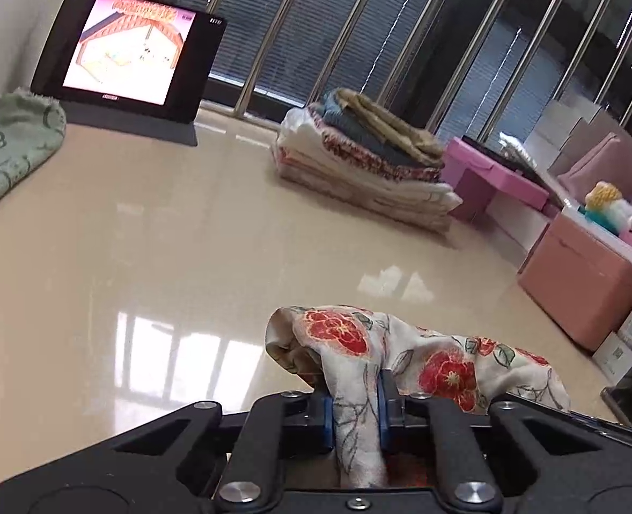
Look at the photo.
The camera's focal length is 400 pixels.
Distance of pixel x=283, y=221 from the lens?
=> 16.3 in
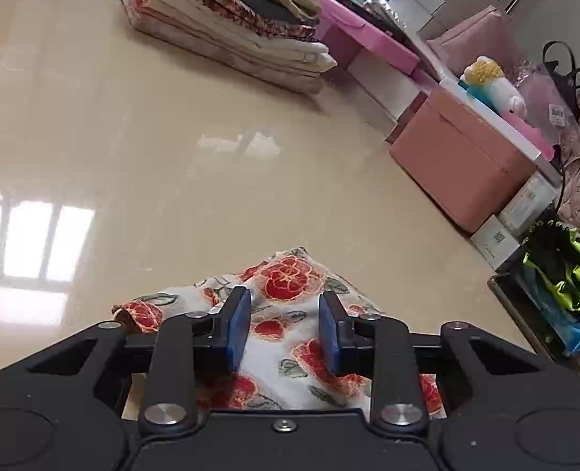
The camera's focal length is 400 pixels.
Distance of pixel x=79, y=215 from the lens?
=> 6.7 in
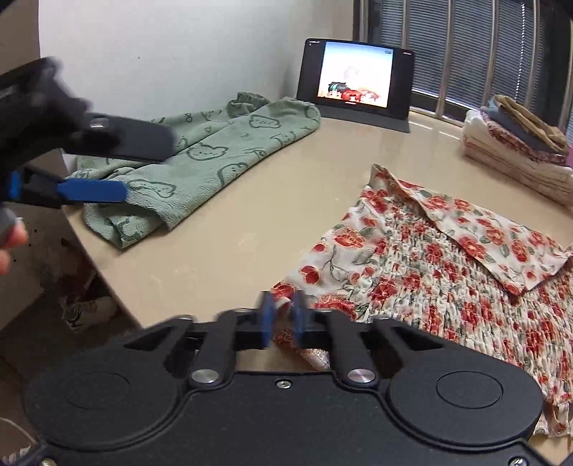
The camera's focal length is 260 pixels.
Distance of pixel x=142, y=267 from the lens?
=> 7.8 in
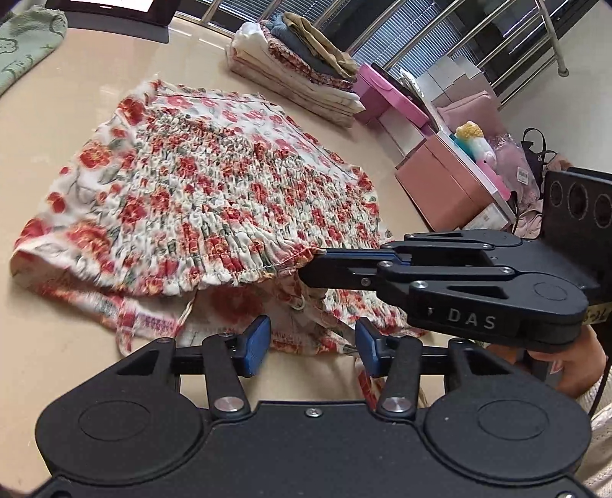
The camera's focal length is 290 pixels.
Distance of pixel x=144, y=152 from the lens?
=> 7.1 in
